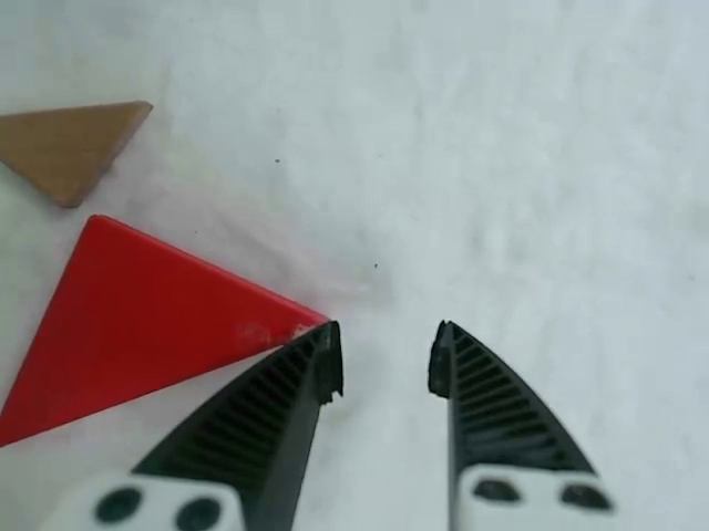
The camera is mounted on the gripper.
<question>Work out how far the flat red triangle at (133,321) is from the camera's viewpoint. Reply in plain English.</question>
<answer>Maybe 5.5 inches.</answer>
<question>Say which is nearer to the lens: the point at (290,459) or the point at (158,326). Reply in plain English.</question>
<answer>I'd say the point at (290,459).</answer>
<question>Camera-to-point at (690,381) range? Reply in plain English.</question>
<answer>The point at (690,381) sits about 6.4 inches away.</answer>
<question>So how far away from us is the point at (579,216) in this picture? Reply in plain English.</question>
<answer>I'd say 6.1 inches.</answer>
